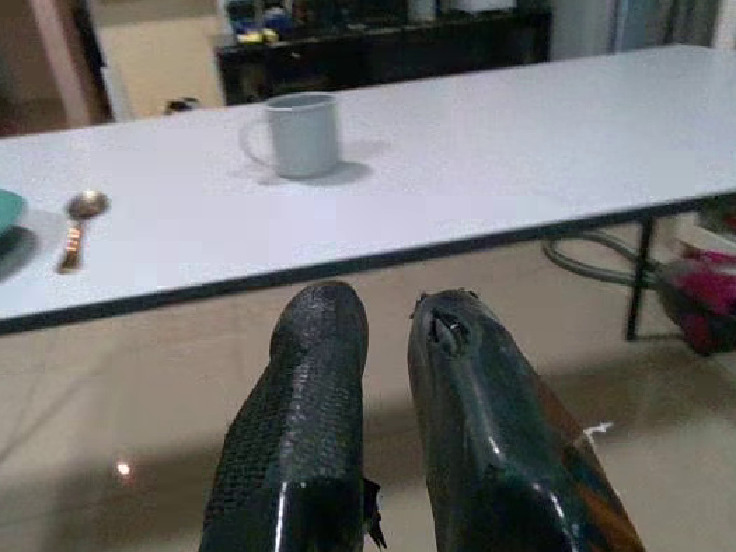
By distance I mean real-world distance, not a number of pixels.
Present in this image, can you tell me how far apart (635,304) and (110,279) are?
116.5 centimetres

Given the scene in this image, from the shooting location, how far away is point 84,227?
514mm

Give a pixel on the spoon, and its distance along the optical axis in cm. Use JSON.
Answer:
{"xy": [77, 224], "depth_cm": 51.6}

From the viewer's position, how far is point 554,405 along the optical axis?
7.0 centimetres

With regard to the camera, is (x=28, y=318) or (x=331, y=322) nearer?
(x=331, y=322)

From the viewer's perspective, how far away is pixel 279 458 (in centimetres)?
5.9

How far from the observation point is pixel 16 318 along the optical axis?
383mm

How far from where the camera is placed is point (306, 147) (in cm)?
58.0

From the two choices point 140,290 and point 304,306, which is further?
point 140,290

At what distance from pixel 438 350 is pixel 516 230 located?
1.287 feet

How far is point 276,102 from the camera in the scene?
608 mm

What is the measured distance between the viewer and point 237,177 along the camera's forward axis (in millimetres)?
616

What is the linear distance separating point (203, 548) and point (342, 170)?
57.0cm

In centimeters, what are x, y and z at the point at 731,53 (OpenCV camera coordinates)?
(61.9, -38.0, 98.7)

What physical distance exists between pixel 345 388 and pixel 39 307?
1.300 feet

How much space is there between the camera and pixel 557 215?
18.36 inches

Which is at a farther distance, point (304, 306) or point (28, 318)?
point (28, 318)

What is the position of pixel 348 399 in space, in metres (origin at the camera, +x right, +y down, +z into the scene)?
(-0.002, 0.015, 0.068)

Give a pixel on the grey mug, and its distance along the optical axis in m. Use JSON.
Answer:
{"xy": [300, 133], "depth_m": 0.573}
